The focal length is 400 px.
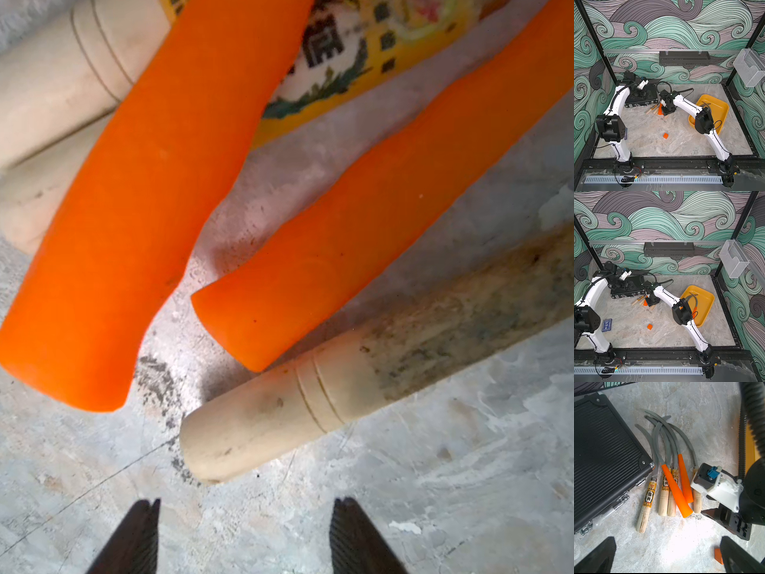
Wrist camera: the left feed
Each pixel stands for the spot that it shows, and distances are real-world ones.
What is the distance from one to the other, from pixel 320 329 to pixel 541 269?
0.059 m

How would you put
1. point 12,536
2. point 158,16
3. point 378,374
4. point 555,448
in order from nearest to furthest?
point 158,16, point 378,374, point 555,448, point 12,536

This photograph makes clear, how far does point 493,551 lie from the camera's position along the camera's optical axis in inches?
6.11

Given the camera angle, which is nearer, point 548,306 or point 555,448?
point 548,306

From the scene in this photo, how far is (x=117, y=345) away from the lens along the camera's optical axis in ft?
0.270

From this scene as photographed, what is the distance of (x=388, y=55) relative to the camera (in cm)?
9.2

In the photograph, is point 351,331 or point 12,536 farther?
point 12,536

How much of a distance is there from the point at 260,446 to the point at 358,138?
0.286ft

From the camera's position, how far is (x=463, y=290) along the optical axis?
11.0cm

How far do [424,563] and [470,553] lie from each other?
17 mm

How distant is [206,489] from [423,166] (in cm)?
13.0

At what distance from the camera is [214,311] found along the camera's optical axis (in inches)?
4.38

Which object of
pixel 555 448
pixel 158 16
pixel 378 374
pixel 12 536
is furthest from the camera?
pixel 12 536

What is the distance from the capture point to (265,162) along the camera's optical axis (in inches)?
4.64

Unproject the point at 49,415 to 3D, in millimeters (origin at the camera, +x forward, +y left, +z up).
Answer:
(145, 94, -47)

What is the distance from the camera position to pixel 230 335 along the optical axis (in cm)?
11.2

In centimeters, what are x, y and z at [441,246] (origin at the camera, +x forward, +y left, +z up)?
(12.4, -4.4, 1.1)

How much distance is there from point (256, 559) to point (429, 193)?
14.6cm

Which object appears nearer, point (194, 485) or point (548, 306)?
point (548, 306)

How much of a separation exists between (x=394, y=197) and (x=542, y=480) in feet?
0.359

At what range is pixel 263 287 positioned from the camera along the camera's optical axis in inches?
4.31

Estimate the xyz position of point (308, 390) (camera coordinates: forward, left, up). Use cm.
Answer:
(11.3, -0.5, -2.7)

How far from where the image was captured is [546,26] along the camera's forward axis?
0.318 feet
